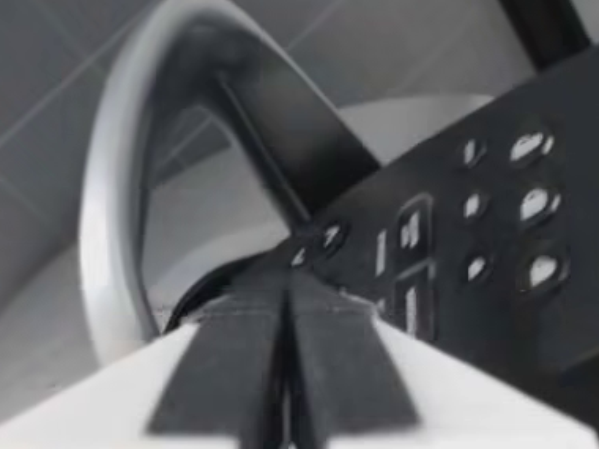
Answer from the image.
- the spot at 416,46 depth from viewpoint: 415 mm
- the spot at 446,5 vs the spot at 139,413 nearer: the spot at 139,413
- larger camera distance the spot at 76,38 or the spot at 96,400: the spot at 76,38
